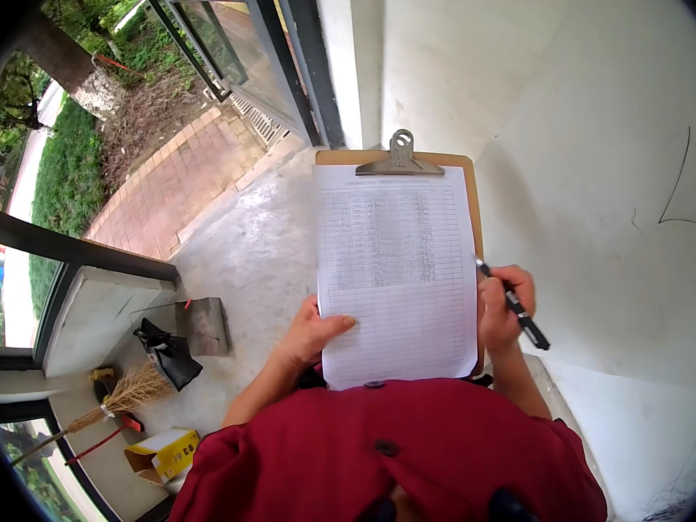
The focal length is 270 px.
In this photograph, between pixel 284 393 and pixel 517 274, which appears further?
pixel 284 393

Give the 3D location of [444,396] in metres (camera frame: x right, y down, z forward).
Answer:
(0.099, 0.142, 0.241)

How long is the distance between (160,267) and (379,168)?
1615 millimetres

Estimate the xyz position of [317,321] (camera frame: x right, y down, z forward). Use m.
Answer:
(-0.037, 0.072, 0.315)

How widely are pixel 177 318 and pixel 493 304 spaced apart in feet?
5.51

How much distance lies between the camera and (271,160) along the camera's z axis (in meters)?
2.00

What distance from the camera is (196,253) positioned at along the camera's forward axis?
163.8 cm

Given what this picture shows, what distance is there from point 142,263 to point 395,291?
1.60 m

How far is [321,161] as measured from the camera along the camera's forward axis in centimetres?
33.8

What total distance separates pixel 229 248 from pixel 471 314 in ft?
5.18

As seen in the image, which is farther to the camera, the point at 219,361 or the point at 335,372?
the point at 219,361

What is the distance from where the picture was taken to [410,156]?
1.074ft

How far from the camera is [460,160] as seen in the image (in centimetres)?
34.4

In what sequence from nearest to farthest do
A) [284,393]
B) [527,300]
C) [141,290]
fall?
1. [527,300]
2. [284,393]
3. [141,290]

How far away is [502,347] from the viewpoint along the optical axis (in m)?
0.27

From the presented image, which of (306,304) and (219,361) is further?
(219,361)

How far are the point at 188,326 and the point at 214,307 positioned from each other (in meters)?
0.26

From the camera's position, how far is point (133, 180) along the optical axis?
2843mm

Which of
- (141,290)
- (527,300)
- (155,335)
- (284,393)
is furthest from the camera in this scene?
(141,290)

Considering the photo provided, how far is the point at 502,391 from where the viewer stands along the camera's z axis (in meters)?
0.28

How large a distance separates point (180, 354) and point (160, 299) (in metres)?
0.56

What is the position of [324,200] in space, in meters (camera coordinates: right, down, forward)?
(-0.030, -0.078, 0.338)

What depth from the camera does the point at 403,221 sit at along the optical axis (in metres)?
0.34
